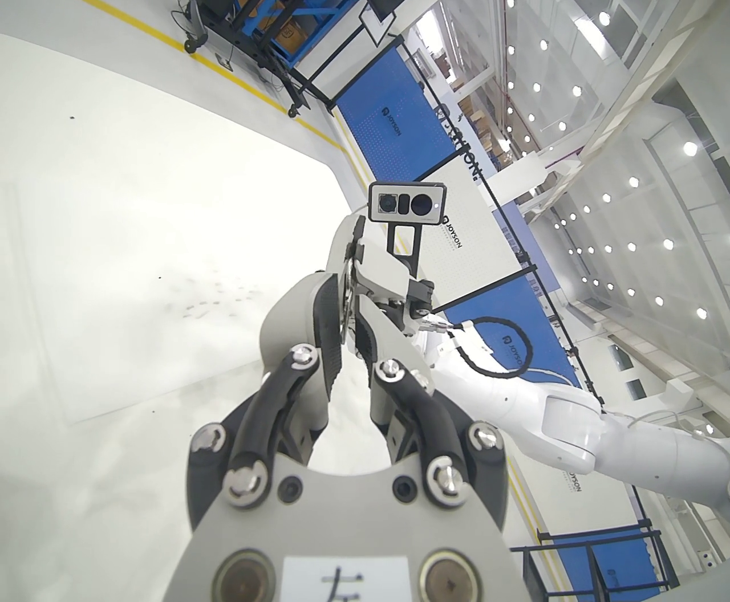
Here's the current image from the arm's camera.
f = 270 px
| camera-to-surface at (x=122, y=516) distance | 0.18 metres. |
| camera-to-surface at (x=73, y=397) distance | 0.18 metres. |
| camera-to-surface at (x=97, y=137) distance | 0.26 metres. |
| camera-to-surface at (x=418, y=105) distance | 2.59 metres. |
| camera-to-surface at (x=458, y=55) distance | 4.79 metres. |
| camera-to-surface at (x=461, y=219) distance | 2.62 metres. |
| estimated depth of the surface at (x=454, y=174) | 2.60 metres. |
